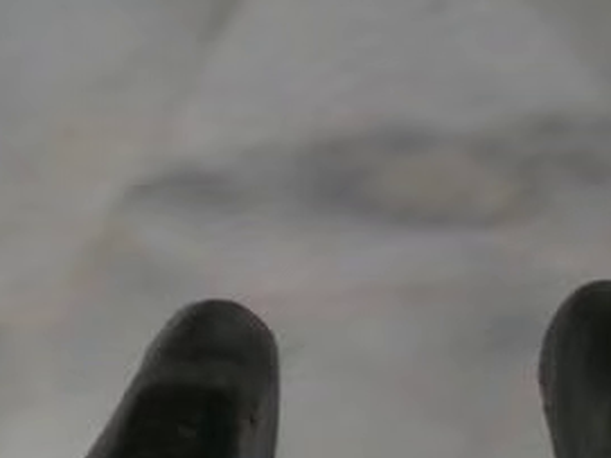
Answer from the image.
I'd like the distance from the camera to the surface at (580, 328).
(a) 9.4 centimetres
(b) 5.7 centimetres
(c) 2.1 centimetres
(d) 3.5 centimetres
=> a
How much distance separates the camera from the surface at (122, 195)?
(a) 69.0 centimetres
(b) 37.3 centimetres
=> a
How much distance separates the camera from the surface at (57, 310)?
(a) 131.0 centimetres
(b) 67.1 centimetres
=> b
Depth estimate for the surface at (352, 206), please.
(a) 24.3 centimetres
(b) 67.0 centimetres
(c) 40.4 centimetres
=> b
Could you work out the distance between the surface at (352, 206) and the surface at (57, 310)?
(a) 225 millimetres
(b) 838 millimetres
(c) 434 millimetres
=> a
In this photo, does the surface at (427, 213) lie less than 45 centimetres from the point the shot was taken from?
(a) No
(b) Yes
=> a
